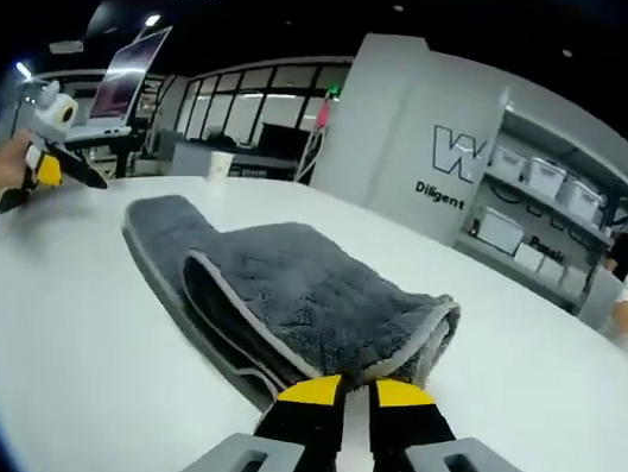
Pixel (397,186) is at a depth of 97.3in.
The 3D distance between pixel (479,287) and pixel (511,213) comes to 80.3in.
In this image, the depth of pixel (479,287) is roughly 18.3in.
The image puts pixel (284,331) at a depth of 5.1in.
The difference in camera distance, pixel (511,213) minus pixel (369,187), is -26.3in.
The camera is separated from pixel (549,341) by 11.2in.
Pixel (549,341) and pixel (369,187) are 91.5in apart.
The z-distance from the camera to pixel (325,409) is 2.8in.
